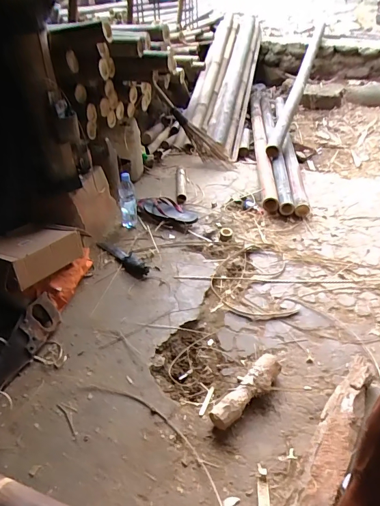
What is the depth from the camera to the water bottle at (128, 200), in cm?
158.6
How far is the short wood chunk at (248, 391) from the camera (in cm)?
104.1
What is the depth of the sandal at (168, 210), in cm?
169.7
